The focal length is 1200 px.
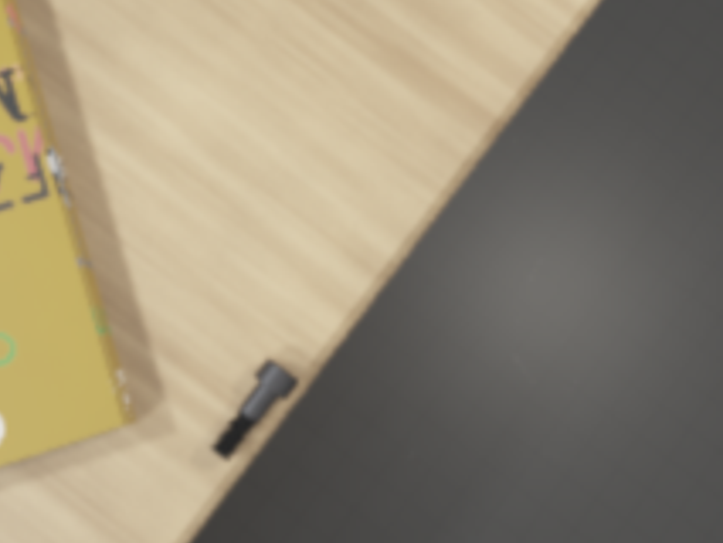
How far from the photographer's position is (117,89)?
283mm

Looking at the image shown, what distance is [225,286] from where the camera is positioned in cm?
27.9

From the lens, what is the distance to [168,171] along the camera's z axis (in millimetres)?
281

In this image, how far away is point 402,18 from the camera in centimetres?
28.5

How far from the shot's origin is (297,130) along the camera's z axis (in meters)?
0.282

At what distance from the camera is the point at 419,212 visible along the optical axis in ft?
0.921

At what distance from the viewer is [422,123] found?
28.3 cm
